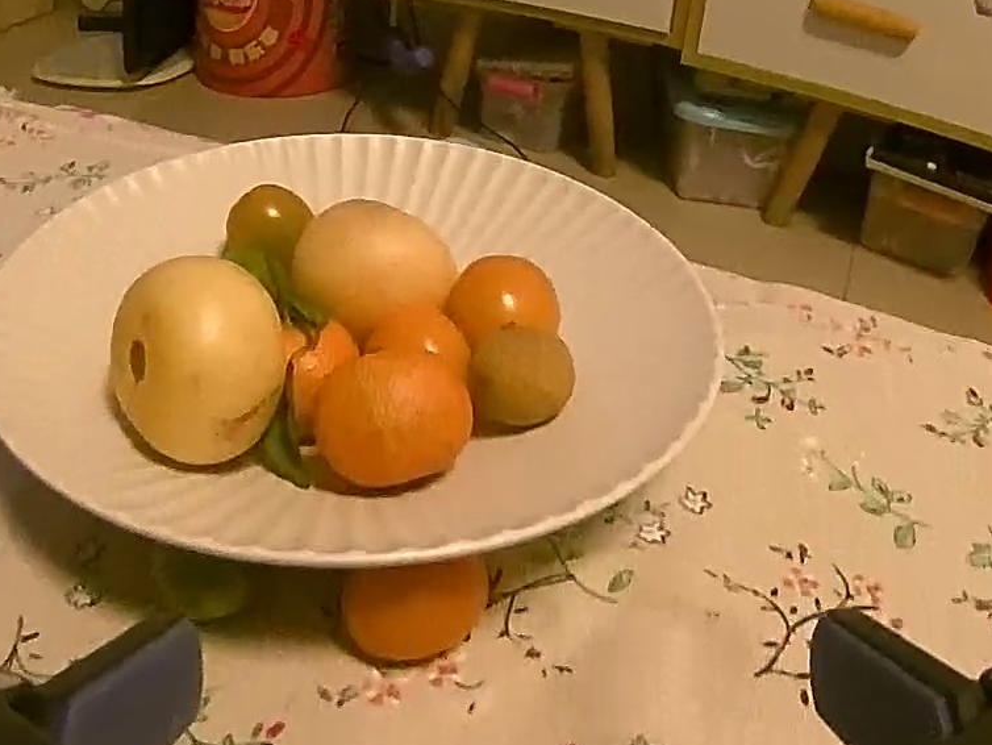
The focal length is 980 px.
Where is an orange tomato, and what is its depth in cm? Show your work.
Pixel: (495, 294)
Endpoints: (444, 310), (553, 288)
Size in the image = sqrt((553 - 444)^2 + (310 - 288)^2) = 111 px
Physical size ≈ 3.2 cm
Distance from the camera = focal length * physical size / size in the image = 980 * 3.2 / 111 = 28.3 cm
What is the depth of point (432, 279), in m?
0.29
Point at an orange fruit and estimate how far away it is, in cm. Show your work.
Pixel: (392, 412)
Endpoints: (315, 420), (472, 420)
Size in the image = 472 - 315 = 157 px
Physical size ≈ 3.8 cm
Distance from the camera = focal length * physical size / size in the image = 980 * 3.8 / 157 = 23.7 cm
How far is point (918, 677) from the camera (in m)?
0.10
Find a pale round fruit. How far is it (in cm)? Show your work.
Pixel: (195, 329)
Endpoints: (192, 465), (204, 257)
Size in the image = sqrt((204 - 192)^2 + (465 - 257)^2) = 208 px
Physical size ≈ 5.0 cm
Distance from the camera = focal length * physical size / size in the image = 980 * 5.0 / 208 = 23.6 cm
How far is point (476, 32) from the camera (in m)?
1.18
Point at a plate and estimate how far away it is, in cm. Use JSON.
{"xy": [641, 324], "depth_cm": 29.5}
